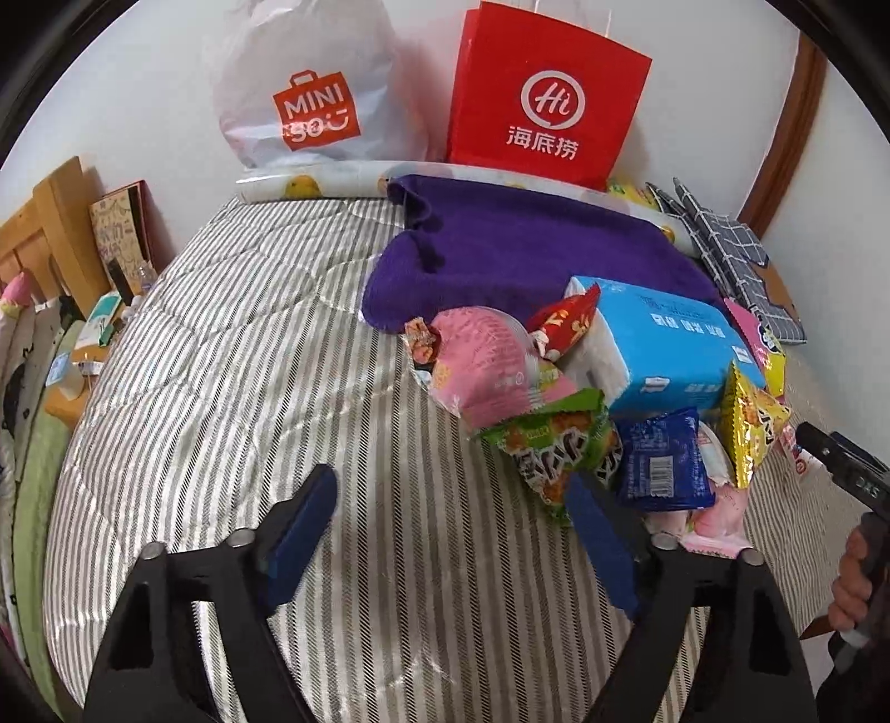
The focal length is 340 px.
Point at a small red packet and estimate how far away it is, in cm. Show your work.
Location: (565, 323)
Opposite edges: (554, 304), (582, 337)
Size in pixels = sqrt((582 - 554)^2 + (337 - 304)^2) = 43 px
Actual size ≈ 2.3 cm
Distance = focal length * actual size / size in pixels = 340 * 2.3 / 43 = 18.2 cm
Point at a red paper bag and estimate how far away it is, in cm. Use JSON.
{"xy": [545, 100], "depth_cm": 31.1}
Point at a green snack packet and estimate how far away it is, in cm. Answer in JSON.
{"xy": [551, 445], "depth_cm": 14.1}
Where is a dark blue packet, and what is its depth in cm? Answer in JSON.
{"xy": [659, 462], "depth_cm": 14.7}
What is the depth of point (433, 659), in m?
0.109
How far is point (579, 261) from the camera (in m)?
0.322
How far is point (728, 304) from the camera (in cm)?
24.4
